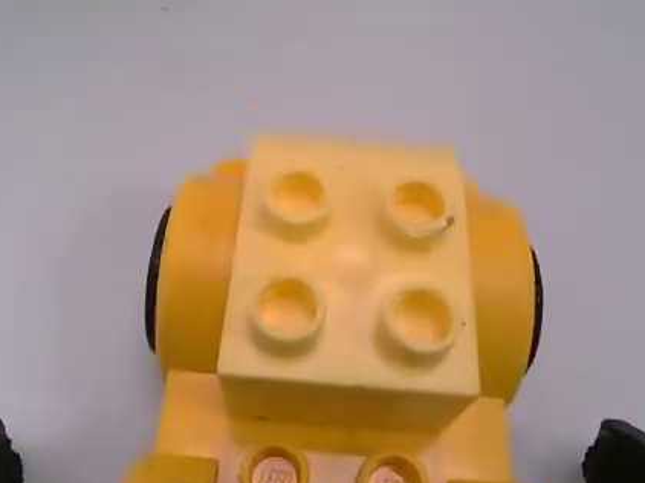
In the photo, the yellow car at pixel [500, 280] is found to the right of the gripper.
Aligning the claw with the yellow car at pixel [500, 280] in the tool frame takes 3.0 centimeters to the right and 2.8 centimeters up.
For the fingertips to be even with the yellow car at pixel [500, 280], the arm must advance 0.6 centimeters.
